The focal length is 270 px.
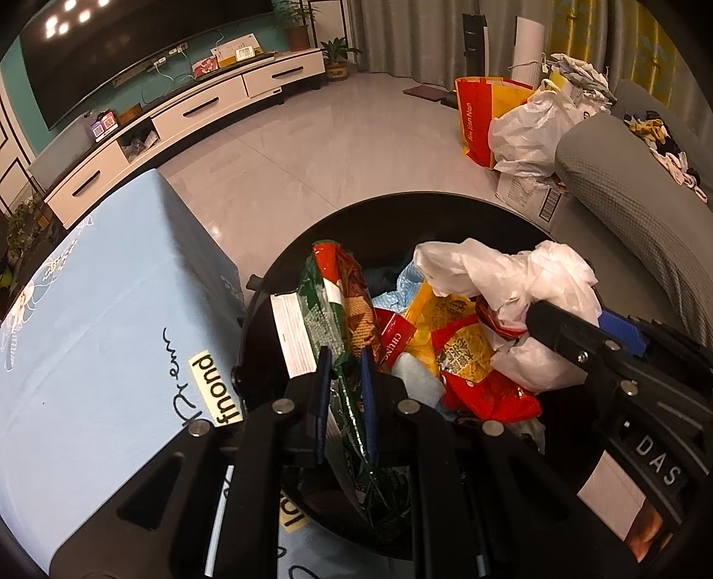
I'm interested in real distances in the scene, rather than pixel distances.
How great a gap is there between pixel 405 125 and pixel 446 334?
1.285 meters

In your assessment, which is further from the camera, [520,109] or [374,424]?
[520,109]

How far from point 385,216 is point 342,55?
92.22 inches

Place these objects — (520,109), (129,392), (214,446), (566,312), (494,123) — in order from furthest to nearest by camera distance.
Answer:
(494,123)
(520,109)
(129,392)
(566,312)
(214,446)

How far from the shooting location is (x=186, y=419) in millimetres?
118

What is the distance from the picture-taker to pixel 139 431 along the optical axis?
11.3 centimetres

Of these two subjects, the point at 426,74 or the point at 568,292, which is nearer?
the point at 568,292

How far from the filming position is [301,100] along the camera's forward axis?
151.3cm

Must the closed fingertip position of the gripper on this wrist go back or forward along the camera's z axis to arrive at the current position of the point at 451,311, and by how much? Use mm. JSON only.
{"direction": "forward", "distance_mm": 59}

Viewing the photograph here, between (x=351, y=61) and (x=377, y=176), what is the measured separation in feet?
5.797

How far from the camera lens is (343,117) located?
125.0 centimetres

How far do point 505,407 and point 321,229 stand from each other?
15.6 cm

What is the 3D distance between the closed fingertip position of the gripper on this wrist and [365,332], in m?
0.016

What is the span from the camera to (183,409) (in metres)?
0.121

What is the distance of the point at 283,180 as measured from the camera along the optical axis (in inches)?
37.82

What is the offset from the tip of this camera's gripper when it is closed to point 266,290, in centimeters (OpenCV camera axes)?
(-4.6, -3.2, 2.5)

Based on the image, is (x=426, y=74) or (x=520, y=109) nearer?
(x=520, y=109)

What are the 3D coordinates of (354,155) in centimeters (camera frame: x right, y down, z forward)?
(3.3, -52.5, 101.0)

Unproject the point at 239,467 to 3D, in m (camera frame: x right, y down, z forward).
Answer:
(-0.025, 0.043, 0.051)

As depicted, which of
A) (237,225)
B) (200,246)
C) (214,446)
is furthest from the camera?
(237,225)

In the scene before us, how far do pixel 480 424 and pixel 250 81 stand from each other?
1.889 meters

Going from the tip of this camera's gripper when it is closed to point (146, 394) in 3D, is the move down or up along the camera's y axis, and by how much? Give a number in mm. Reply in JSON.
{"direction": "down", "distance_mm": 32}

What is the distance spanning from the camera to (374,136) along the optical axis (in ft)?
3.588

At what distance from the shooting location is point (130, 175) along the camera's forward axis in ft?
3.861

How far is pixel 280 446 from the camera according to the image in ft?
0.211

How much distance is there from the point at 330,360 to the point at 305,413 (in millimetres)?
32

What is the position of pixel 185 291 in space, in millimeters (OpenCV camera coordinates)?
(-112, 4, 169)
